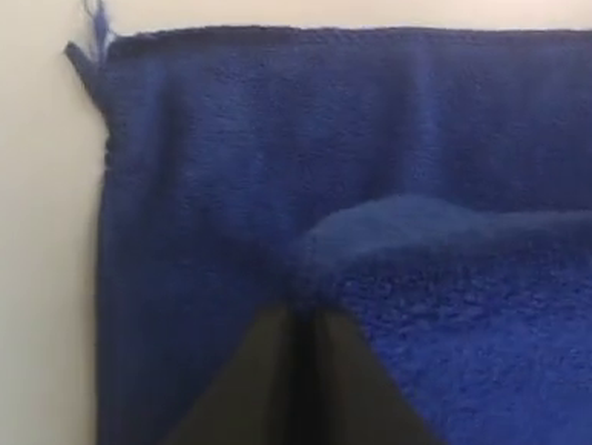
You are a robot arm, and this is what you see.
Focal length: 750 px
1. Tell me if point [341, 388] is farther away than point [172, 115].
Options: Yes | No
No
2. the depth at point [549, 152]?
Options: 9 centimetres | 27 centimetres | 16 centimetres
27 centimetres
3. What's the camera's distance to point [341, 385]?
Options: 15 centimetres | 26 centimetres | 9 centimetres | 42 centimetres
9 centimetres
